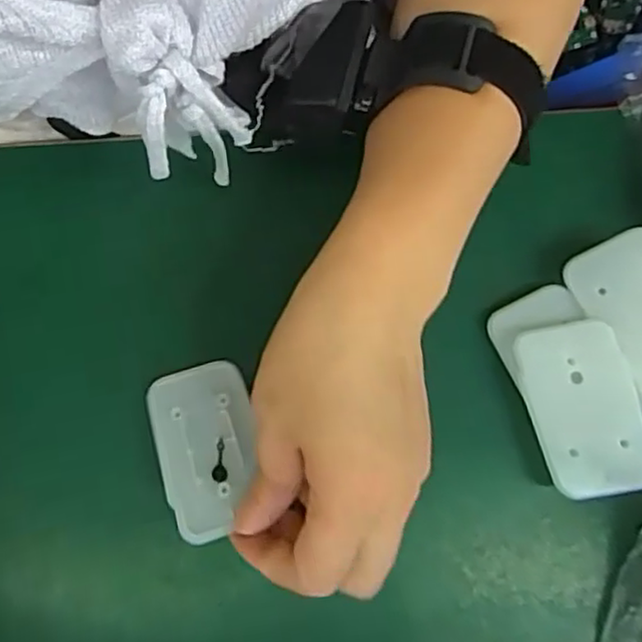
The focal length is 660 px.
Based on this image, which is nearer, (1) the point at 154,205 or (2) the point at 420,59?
(2) the point at 420,59

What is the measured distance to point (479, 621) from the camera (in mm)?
302

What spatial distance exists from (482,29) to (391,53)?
41 mm

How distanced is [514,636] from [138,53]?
0.880ft

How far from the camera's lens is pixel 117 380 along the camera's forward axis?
31.4cm

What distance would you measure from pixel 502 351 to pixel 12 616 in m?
0.242

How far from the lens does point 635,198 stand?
1.093 feet

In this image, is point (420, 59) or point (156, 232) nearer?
point (420, 59)

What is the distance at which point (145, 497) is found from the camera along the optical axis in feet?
1.005

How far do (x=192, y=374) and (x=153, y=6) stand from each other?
0.167 m

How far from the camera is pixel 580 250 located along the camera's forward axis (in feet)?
1.056

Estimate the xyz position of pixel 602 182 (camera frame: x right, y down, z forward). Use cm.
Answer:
(13.3, -7.2, 34.1)

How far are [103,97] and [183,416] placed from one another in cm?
14.0

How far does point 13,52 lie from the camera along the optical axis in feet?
0.607

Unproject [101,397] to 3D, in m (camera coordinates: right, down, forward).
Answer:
(-0.108, 0.035, 0.312)

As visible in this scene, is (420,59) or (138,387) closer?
(420,59)

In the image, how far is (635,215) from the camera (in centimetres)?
33.1

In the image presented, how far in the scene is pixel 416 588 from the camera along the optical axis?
302mm

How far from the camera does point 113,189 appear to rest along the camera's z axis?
30.9cm

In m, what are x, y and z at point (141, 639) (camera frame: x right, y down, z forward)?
(-0.078, 0.129, 0.286)

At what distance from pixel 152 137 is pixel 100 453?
16.4 centimetres
